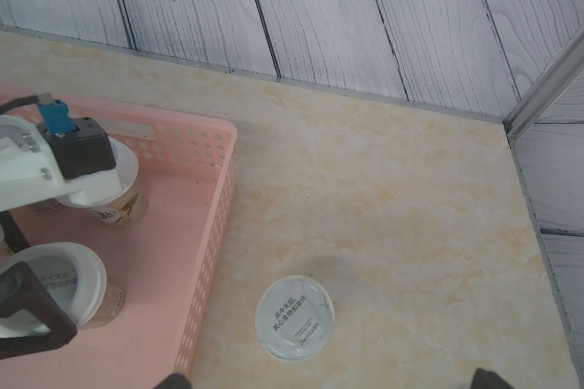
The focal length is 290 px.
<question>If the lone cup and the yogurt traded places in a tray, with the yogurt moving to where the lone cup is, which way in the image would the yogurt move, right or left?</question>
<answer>right</answer>
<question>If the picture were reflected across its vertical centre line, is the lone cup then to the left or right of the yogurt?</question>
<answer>left</answer>
